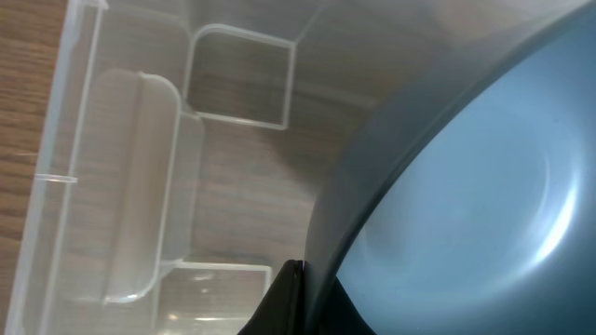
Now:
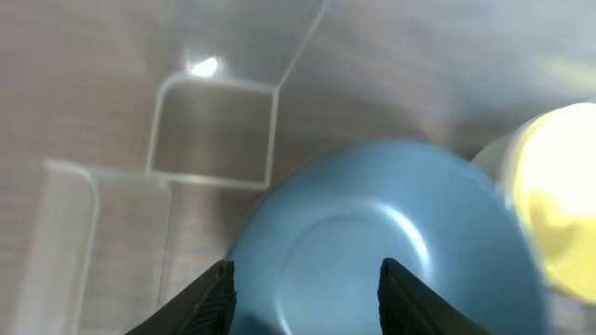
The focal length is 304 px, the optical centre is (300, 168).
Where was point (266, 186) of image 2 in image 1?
[284, 128]
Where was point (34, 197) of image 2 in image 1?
[84, 128]
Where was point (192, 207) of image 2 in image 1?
[219, 143]
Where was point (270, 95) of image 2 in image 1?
[288, 48]
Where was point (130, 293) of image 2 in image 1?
[168, 213]
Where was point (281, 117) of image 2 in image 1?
[297, 70]
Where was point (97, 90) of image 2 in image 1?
[135, 36]
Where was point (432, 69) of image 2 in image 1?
[429, 34]
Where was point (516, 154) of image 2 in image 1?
hidden
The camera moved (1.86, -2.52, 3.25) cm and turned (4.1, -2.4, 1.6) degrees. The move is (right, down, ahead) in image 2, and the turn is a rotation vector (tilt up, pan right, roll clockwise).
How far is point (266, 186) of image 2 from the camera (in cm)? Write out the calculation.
Same point in image 1: (284, 128)
Lens distortion: small
Without the rotation = (284, 128) rotated by (-4.1, 2.4, -1.6) degrees = (296, 150)
Parallax in y = 150 − 186 = -36 px
Pixels from centre = 150 − 168 = -18 px
Depth = (focal length × move down − pixels from centre × move ahead) / parallax = (304 × (-2.52) − (-18) × 3.25) / (-36) = (-766.08 − (-58.5)) / (-36) = -707.58 / (-36) = 19.7 cm
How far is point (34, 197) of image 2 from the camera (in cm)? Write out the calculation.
Same point in image 1: (84, 128)
Lens distortion: small
Without the rotation = (84, 128) rotated by (-4.1, 2.4, -1.6) degrees = (103, 156)
Parallax in x = 103 − 34 = 69 px
Pixels from centre = 103 − 300 = -197 px
Depth = (focal length × move right − pixels from centre × move ahead) / parallax = (304 × 1.86 − (-197) × 3.25) / 69 = (565.44 − (-640.25)) / 69 = 1205.69 / 69 = 17.5 cm
